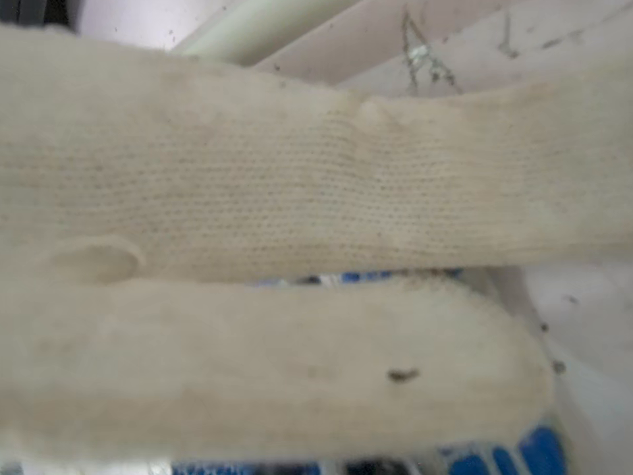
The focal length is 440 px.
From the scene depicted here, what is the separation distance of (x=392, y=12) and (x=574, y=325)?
0.220ft

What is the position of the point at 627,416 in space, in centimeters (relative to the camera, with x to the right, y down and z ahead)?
(5.2, 2.8, 7.4)

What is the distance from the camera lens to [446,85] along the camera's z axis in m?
0.087

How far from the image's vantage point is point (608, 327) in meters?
0.074

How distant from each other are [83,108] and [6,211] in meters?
0.020

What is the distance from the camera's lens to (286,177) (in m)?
0.074

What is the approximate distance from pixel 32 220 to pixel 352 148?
5.3 centimetres

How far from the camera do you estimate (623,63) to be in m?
0.064

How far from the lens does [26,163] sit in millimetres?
72

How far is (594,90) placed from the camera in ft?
0.213

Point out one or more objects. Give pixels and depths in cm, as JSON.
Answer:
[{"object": "glove", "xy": [176, 172], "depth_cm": 7.4}]

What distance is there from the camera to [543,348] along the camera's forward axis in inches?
3.25

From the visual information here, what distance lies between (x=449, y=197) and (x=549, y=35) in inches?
1.18

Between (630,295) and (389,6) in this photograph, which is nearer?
(630,295)

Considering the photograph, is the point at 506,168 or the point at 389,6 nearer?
the point at 506,168

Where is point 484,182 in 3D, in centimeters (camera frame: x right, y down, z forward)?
(2.7, -0.8, 7.2)

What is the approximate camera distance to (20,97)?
0.073m
